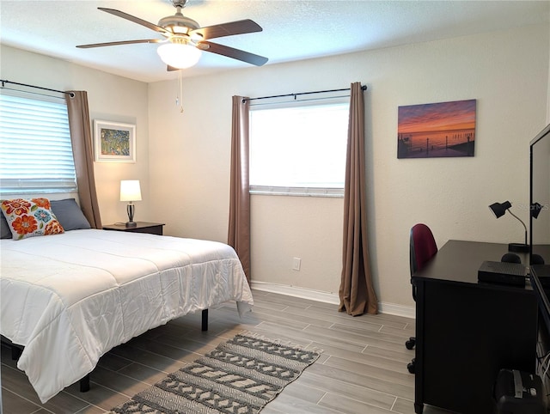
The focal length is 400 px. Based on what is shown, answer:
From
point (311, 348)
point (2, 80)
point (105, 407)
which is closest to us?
point (105, 407)

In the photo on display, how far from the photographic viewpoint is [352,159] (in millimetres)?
3812

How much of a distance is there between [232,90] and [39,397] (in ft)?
11.6

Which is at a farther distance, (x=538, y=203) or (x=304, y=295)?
(x=304, y=295)

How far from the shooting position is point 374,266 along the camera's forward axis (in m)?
3.89

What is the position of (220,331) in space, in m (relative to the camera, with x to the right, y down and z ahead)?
(-0.45, 1.04, 3.34)

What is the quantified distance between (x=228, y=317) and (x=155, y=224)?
1732 millimetres

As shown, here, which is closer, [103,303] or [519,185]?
[103,303]

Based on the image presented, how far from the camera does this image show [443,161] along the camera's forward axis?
3.53m

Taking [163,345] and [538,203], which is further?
[163,345]

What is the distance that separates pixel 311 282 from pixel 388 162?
147cm

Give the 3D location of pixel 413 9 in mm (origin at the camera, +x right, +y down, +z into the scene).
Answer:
(977, -1388, 2832)

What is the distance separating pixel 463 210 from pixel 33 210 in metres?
3.85

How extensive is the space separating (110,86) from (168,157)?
1.06 metres

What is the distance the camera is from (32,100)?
4023 millimetres

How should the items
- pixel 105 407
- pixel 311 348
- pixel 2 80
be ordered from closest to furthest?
pixel 105 407
pixel 311 348
pixel 2 80

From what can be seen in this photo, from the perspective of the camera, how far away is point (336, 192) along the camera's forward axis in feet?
13.3

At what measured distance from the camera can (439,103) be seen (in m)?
3.50

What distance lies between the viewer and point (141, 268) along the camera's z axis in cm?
260

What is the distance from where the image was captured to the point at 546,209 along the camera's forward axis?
162 cm

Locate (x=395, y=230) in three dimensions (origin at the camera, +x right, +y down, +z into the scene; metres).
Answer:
(1.13, 0.22, 3.78)

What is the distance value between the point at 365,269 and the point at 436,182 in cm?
101

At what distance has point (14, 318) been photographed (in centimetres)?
221
